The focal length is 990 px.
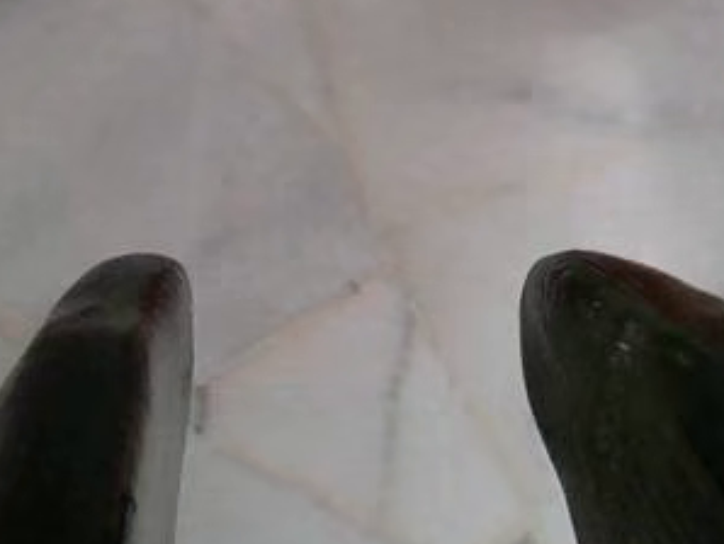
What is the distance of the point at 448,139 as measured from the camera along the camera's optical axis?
714 mm

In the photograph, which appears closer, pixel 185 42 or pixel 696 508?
pixel 696 508

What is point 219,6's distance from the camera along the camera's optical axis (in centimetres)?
69.1

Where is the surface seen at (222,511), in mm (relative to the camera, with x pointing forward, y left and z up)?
(680, 97, -164)

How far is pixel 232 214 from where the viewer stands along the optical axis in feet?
2.26

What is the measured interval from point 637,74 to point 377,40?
19.1 cm

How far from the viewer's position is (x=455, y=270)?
0.71m

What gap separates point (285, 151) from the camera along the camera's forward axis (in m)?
0.70

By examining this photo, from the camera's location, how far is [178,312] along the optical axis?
9.3cm

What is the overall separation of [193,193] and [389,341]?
0.566ft

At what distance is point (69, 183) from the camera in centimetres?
67.3

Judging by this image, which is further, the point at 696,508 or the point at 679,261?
the point at 679,261

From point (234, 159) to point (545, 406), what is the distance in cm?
60.7

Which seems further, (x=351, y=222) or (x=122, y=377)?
(x=351, y=222)

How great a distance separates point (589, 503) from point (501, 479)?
63.4 cm

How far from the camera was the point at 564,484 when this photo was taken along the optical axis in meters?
0.10

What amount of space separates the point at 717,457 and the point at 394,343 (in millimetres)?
634

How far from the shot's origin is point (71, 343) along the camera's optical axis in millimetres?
72

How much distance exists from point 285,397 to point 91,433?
0.63m

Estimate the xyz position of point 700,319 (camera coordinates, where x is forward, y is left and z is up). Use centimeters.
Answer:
(8.1, -2.6, -0.3)

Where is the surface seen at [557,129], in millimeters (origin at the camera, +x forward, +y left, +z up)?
(729, -137, 103)
